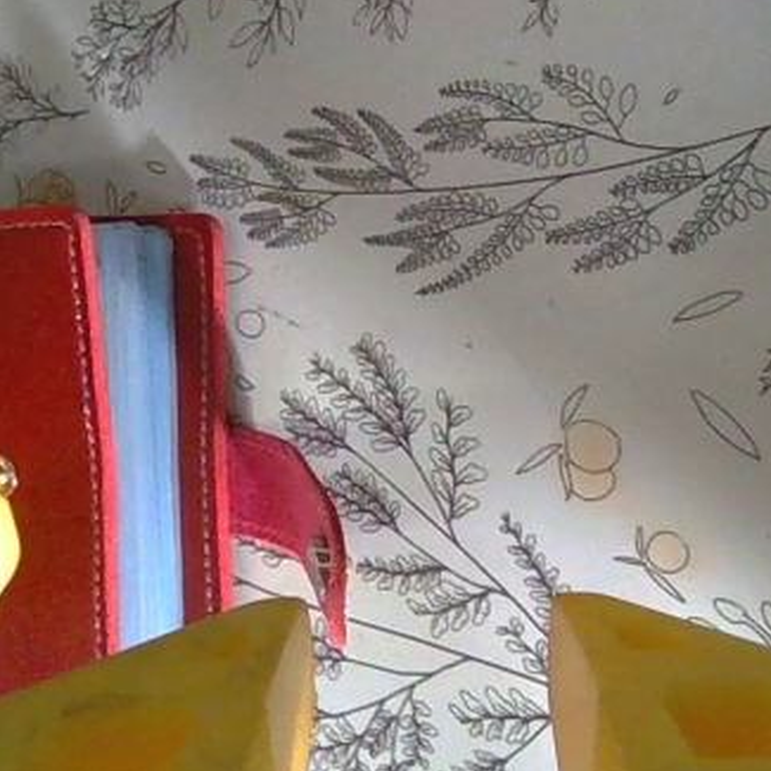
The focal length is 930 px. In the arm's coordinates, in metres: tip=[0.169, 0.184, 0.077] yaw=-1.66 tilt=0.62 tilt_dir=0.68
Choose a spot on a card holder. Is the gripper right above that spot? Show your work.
Card holder: at (36, 411)
Spot straight below the gripper: (602, 502)
Error right in the image ≈ -0.099 m
Error up in the image ≈ 0.014 m
Image right, in the arm's axes = (cos(yaw), sin(yaw)) = (cos(-1.66), sin(-1.66)) = (-0.089, -0.996)
Image up, in the arm's axes = (-sin(yaw), cos(yaw)) = (0.996, -0.089)
Move = error right · image right + error up · image up = -0.099 · (-0.089, -0.996) + 0.014 · (0.996, -0.089) = (0.023, 0.097) m
New position = tip + move = (0.169, 0.184) + (0.023, 0.097) = (0.192, 0.281) m
Length of the move = √(0.023² + 0.097²) = 0.100 m
Lined up (within 0.02 m)? 0.100 ≥ 0.02, so no
